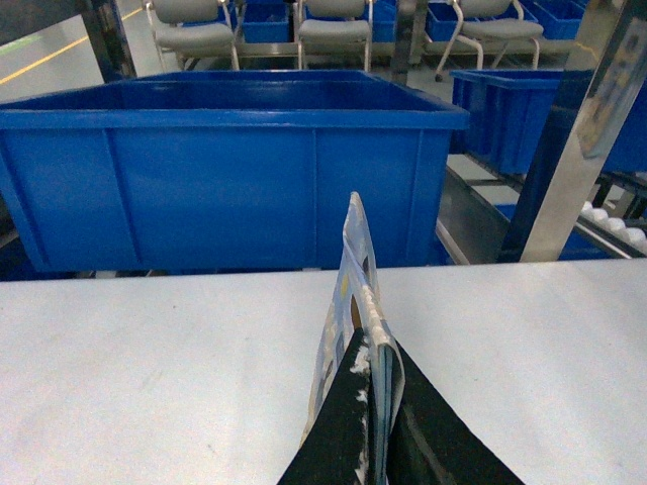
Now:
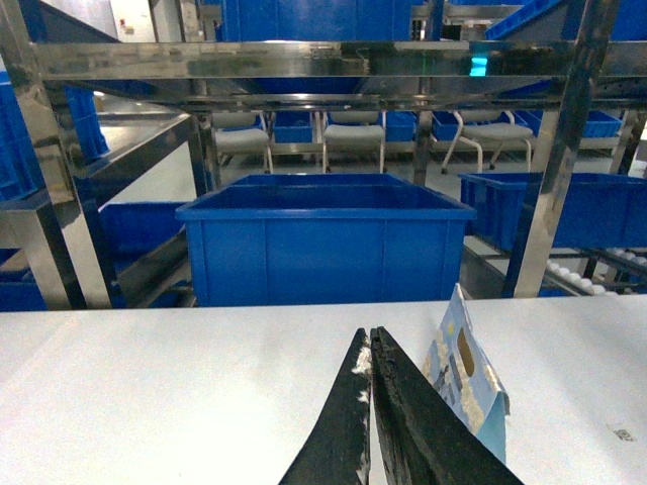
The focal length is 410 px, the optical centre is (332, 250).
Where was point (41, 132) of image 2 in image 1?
out of view
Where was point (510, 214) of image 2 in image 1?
[516, 125]
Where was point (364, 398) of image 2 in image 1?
on the gripper
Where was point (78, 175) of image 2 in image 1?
out of view
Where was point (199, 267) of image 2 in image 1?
[14, 205]
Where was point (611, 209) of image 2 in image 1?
out of view
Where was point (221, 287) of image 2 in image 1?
[61, 238]
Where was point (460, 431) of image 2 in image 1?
on the gripper
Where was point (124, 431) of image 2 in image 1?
out of view
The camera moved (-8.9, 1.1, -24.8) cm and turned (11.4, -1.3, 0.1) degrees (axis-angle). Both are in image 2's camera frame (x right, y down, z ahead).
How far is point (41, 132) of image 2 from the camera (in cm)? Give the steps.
Same point in image 1: out of view, so can't triangulate
Depth ≈ 50.1 cm
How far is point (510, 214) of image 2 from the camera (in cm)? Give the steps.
Same point in image 1: (516, 125)
Lens distortion: small
Without the rotation = (516, 125) rotated by (-11.4, 1.3, -0.1) degrees = (520, 209)
Parallax in x = 520 - 510 = 10 px
Pixels from centre = 520 - 332 = 188 px
Depth = (focal length × move right - pixels from centre × move ahead) / parallax = (410 × (-8.9) - 188 × (-24.8)) / 10 = (-3649 - (-4662.4)) / 10 = 1013.4 / 10 = 101.3 cm
